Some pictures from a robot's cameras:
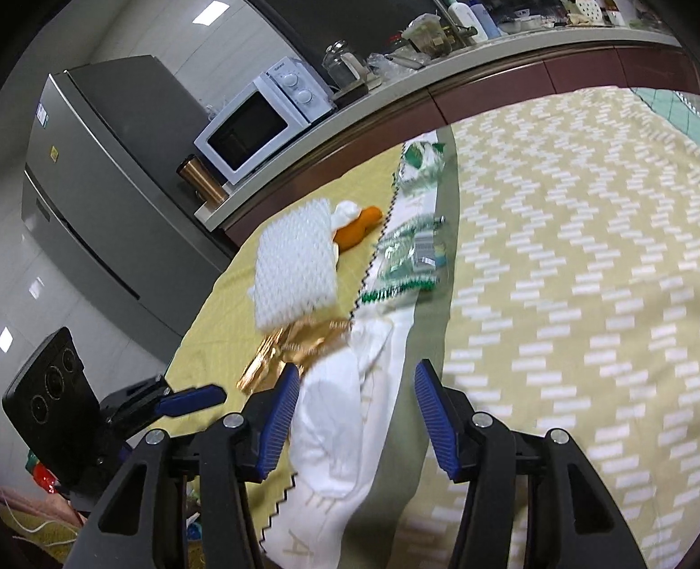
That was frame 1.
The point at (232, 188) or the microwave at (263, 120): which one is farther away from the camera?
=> the point at (232, 188)
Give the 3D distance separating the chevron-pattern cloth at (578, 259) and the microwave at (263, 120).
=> 916 mm
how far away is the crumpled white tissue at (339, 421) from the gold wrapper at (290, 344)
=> 68 mm
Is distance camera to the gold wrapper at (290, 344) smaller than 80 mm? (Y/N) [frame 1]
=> N
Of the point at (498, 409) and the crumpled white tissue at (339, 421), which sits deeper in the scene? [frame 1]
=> the crumpled white tissue at (339, 421)
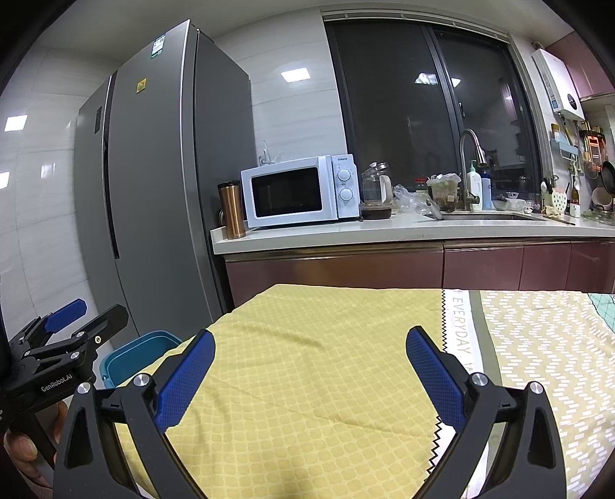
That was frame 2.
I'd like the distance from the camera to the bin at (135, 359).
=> 409 mm
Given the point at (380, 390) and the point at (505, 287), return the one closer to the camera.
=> the point at (380, 390)
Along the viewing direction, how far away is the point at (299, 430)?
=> 173 mm
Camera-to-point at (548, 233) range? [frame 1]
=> 133 mm
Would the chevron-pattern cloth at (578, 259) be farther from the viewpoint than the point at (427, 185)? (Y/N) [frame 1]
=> N
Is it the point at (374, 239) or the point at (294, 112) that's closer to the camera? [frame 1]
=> the point at (374, 239)
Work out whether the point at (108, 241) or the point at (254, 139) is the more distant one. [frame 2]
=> the point at (254, 139)
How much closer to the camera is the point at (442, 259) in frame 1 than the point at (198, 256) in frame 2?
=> 537 mm
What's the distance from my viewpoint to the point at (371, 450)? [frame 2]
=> 143 mm
